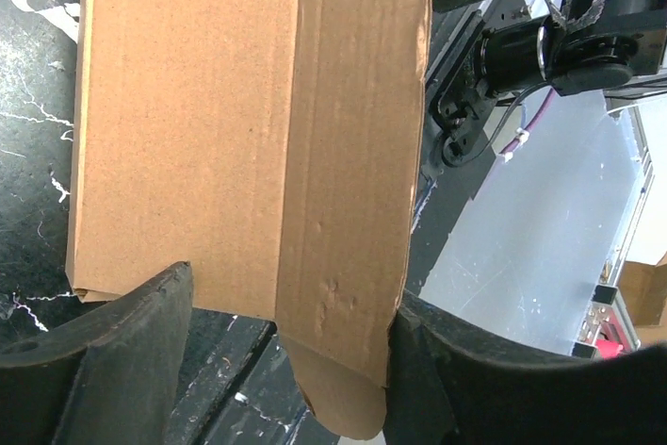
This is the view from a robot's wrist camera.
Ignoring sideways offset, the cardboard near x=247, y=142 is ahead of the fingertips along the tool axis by 3.0 cm.
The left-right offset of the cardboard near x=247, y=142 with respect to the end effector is 0.9 cm left.
